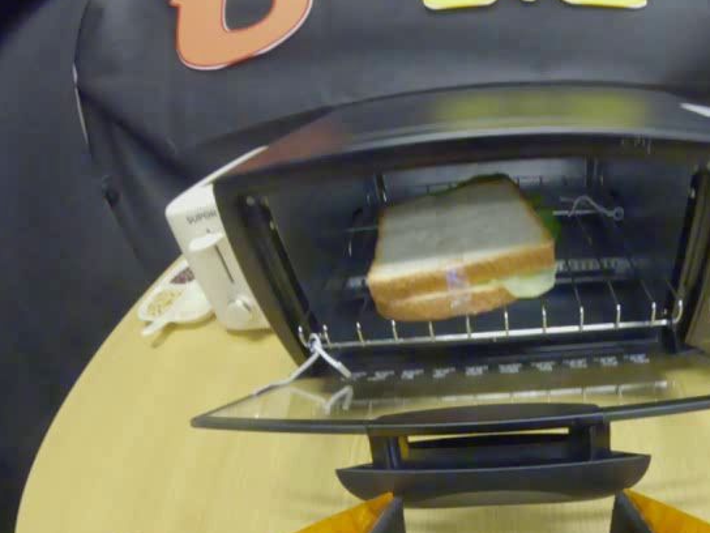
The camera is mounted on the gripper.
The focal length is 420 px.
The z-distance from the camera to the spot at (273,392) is 32.3 cm.
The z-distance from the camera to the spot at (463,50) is 55.8 cm.
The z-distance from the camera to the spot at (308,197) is 30.4 cm.
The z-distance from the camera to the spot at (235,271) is 37.2 cm.
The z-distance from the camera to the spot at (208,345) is 42.2 cm.
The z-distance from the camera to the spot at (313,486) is 23.6 cm.
